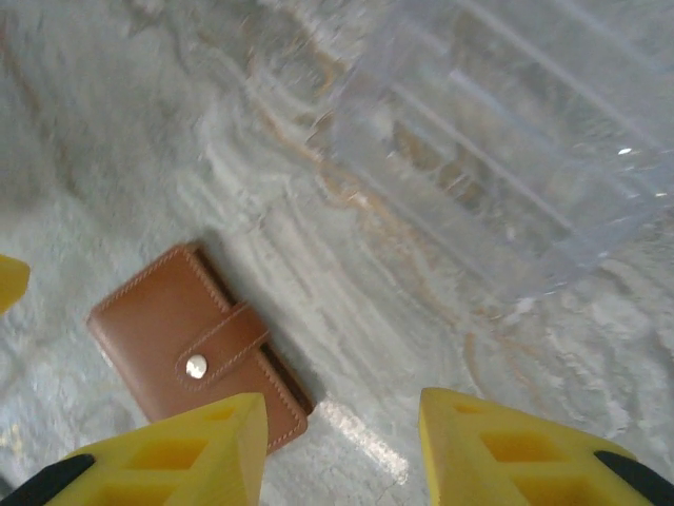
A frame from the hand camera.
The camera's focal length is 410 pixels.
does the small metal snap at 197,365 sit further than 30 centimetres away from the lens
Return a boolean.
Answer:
False
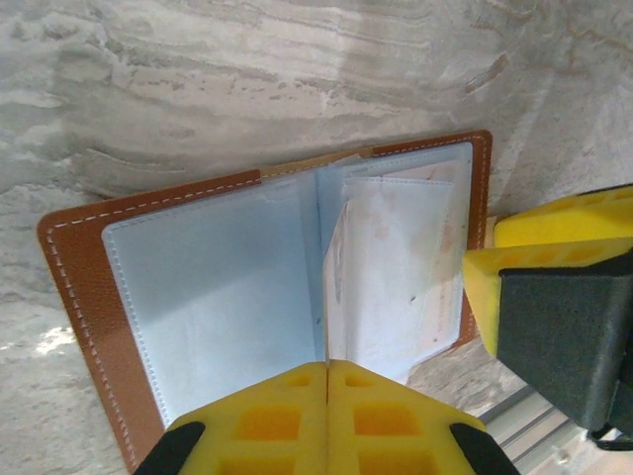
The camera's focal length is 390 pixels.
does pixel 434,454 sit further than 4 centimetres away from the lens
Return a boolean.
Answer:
True
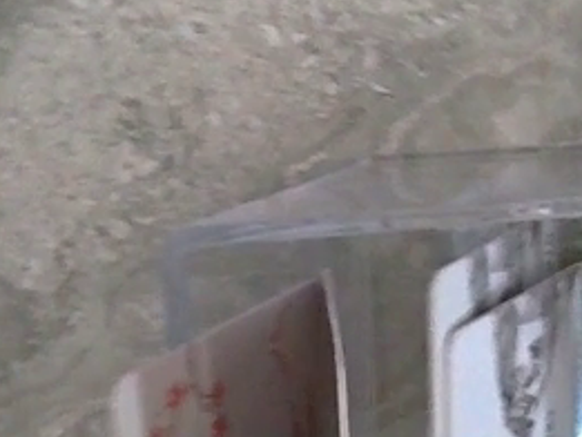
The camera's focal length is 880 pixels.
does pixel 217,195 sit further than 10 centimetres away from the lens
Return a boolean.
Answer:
True
